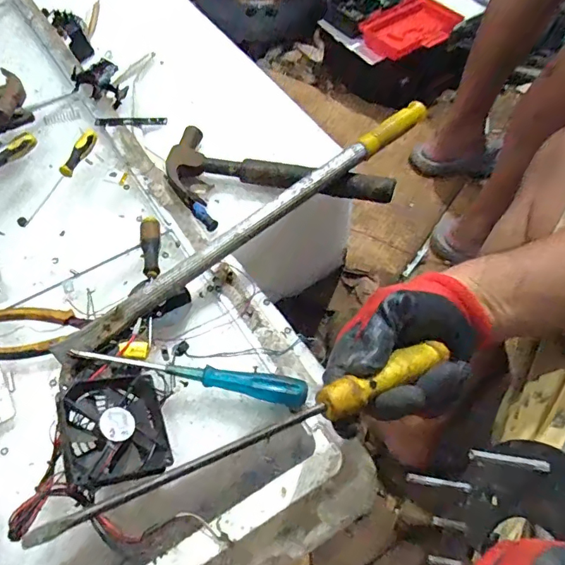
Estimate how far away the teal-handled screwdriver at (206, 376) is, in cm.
48.5
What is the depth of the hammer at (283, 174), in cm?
63.0
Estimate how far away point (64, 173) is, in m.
0.64
